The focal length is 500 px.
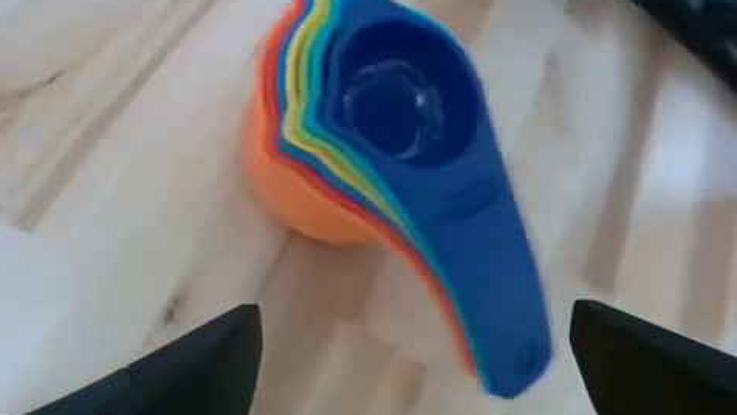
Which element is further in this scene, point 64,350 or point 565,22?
point 565,22

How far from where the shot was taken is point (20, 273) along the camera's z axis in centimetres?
15.8

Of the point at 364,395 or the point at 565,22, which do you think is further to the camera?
the point at 565,22

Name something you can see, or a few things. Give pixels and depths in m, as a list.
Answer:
- dark blue cup [404, 101]: 0.170 m

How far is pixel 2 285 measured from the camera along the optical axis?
0.155 meters

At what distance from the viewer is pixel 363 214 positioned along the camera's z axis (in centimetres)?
15.3

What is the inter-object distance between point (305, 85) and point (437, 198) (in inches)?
1.99

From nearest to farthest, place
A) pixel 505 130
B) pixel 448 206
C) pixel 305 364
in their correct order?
pixel 448 206 → pixel 305 364 → pixel 505 130

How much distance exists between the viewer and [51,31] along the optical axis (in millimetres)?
186

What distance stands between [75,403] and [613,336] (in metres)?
0.086

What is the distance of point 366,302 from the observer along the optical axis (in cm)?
20.6

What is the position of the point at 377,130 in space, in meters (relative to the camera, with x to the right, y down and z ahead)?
(0.003, -0.024, 0.162)

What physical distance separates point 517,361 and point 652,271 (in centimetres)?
17.6

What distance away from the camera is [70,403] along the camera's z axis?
0.062 meters

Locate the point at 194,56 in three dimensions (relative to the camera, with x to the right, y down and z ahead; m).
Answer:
(-0.071, -0.061, 0.208)

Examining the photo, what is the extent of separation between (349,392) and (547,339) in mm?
77

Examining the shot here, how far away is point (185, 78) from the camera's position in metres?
0.203

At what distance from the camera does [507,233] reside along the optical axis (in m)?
0.158
